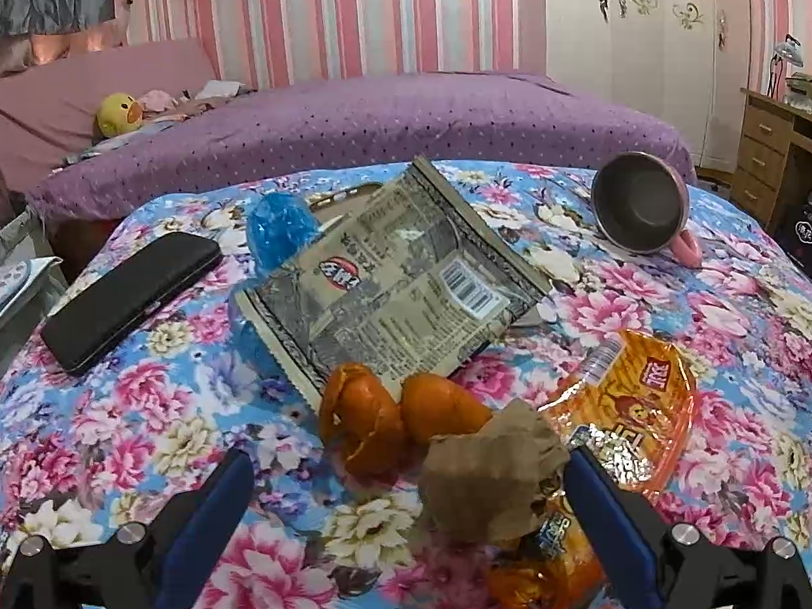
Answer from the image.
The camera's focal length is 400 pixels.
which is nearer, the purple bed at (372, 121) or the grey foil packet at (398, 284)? grey foil packet
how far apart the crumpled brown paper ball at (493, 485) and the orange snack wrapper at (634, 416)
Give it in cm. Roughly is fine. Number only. 10
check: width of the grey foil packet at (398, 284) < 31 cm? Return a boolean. True
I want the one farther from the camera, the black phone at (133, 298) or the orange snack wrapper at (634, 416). black phone
